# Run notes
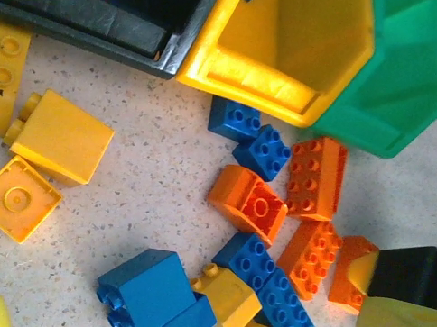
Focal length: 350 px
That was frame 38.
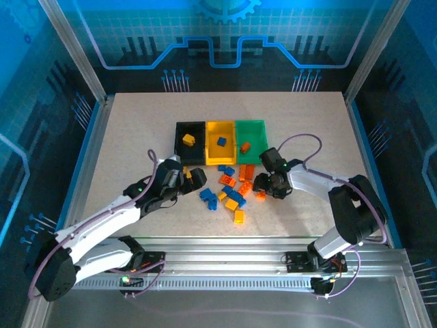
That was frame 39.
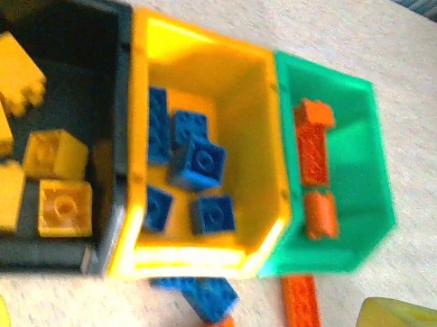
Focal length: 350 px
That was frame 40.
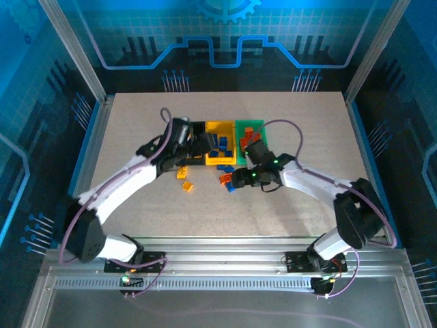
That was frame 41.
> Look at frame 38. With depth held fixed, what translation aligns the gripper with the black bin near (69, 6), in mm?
56mm left and 74mm up.
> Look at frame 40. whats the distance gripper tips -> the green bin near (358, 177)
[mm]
297mm away.
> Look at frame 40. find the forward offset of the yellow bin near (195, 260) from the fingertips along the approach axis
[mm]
138mm more.
